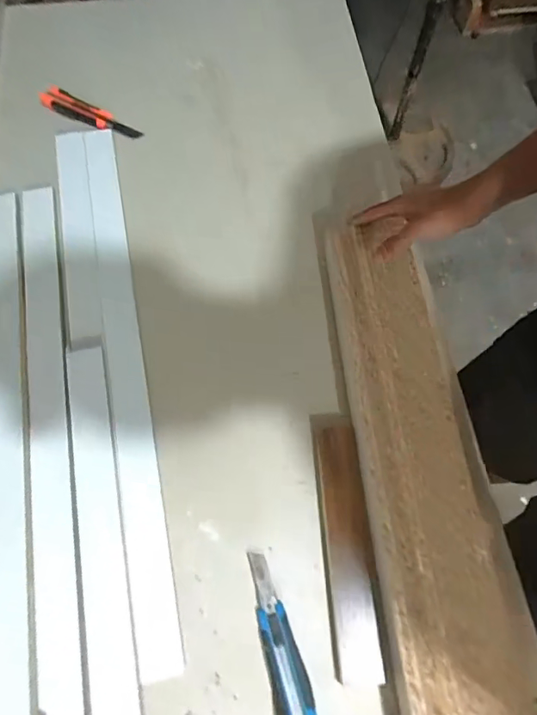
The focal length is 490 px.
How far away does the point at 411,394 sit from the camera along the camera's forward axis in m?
0.573

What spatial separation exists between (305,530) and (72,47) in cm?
90.0

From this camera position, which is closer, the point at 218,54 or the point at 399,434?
the point at 399,434

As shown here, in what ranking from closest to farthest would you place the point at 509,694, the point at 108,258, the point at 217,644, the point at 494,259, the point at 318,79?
1. the point at 509,694
2. the point at 217,644
3. the point at 108,258
4. the point at 318,79
5. the point at 494,259

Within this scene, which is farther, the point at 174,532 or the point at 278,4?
the point at 278,4

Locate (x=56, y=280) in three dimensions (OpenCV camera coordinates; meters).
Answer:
(-0.286, -0.104, 0.656)

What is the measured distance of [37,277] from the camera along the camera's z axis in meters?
0.655

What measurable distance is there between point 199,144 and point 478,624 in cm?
76.7

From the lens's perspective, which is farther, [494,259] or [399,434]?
[494,259]

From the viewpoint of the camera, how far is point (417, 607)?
482 millimetres

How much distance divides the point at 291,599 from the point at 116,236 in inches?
21.52

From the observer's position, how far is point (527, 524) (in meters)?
0.766

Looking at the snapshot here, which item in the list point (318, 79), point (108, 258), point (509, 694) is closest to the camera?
point (509, 694)

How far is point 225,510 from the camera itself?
0.569m

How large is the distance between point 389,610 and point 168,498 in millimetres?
266

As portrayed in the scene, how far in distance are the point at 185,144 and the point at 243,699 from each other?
77.7cm

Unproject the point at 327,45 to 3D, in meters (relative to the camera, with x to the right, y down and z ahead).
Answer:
(0.109, -0.578, 0.900)

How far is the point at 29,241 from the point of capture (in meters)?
0.678

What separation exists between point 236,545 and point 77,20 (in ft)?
2.939

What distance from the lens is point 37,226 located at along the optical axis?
0.688 m

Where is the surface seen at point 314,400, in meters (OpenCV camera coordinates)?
(0.058, 0.055, 0.616)

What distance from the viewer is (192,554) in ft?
1.802

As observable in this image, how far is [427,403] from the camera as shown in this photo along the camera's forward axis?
1.875 ft
